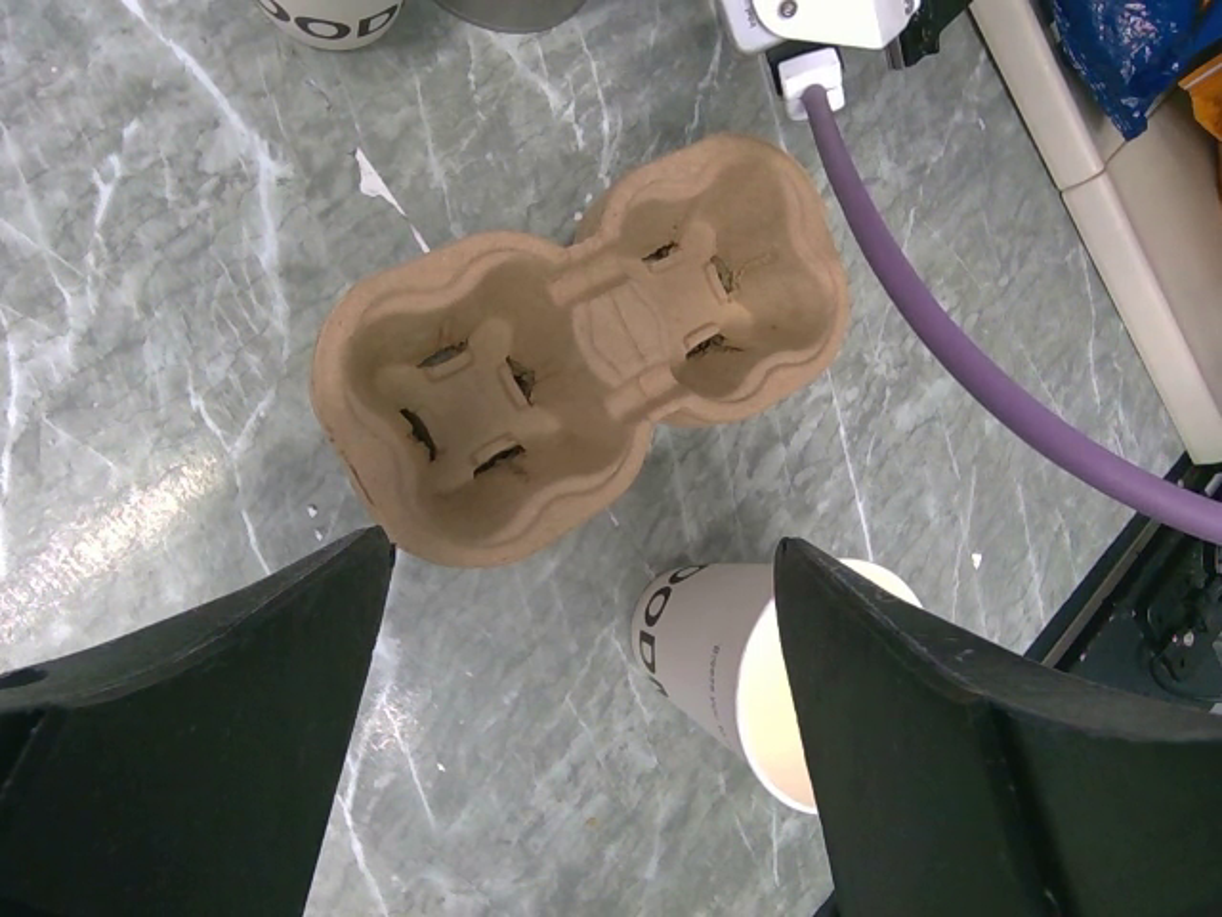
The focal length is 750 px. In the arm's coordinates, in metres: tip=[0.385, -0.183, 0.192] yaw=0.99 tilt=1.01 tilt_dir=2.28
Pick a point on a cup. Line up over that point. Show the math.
Cup: at (707, 639)
Spot straight below the gripper: (463, 537)
Gap right in the image ≈ 0.088 m
Gap up in the image ≈ -0.036 m
Image right, in the arm's axes = (cos(yaw), sin(yaw)) = (cos(0.99), sin(0.99)) = (0.549, 0.836)
Image up, in the arm's axes = (-sin(yaw), cos(yaw)) = (-0.836, 0.549)
Move = gap right × image right + gap up × image up = 0.088 × (0.549, 0.836) + (-0.036) × (-0.836, 0.549) = (0.078, 0.054) m
New position = tip + move = (0.385, -0.183) + (0.078, 0.054) = (0.463, -0.129) m
Length of the move = √(0.078² + 0.054²) = 0.095 m
Lined up before moving (within 0.02 m)? 0.095 ≥ 0.02, so no
